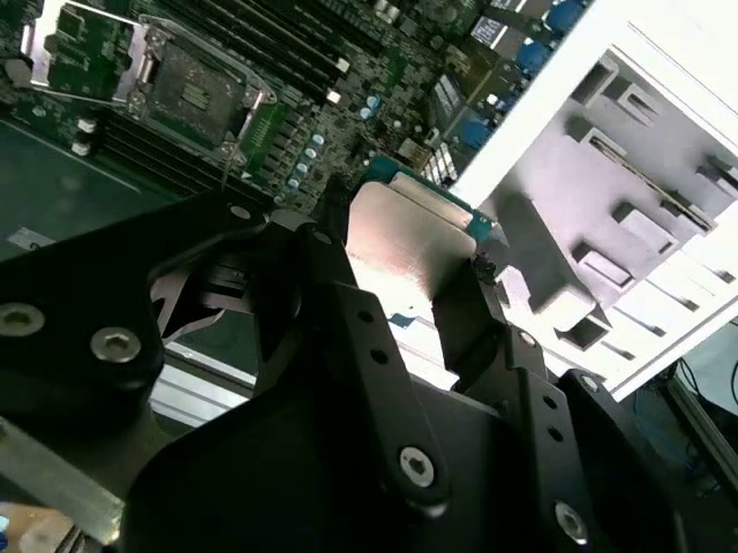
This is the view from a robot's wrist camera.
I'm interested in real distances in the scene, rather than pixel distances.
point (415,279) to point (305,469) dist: 9.3cm
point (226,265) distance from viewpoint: 10.3cm
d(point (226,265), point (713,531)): 10.7cm
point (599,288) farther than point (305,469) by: 36.8cm
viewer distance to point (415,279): 15.1cm
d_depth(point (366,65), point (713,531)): 23.8cm
